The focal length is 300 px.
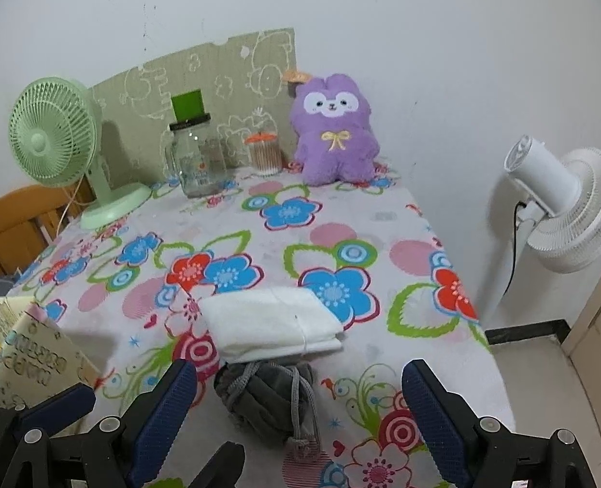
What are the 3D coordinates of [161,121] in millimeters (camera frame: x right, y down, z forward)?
(-299, -278, 564)

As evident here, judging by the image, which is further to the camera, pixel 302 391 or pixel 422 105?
pixel 422 105

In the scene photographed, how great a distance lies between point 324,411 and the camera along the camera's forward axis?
0.171 m

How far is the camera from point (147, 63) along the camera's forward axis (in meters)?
0.487

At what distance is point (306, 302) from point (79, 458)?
0.182 m

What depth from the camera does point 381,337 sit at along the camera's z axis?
0.718 feet

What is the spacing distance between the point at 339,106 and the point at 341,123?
0.034 m

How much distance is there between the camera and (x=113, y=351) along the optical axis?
0.229 metres

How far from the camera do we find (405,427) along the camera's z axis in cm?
15.3

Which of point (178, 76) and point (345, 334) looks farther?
point (178, 76)

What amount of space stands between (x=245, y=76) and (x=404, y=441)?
2.015 ft

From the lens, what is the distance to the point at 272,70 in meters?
0.511

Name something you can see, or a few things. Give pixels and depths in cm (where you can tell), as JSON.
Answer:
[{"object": "green desk fan", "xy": [60, 146], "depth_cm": 35.8}, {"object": "small orange-lidded jar", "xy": [264, 152], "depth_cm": 52.1}, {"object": "purple plush rabbit", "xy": [335, 132], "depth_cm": 45.1}, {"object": "crumpled grey drawstring pouch", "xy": [270, 399], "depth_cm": 15.2}, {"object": "white floor fan", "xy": [562, 204]}, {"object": "folded white cloth", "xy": [270, 322], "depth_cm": 18.5}]

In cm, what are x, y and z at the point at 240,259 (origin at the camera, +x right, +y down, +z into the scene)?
(-6.7, 1.7, 32.9)

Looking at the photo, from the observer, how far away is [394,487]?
121mm

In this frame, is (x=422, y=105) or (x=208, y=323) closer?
(x=208, y=323)

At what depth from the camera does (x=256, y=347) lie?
0.166 m

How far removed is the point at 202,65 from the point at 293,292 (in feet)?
1.714
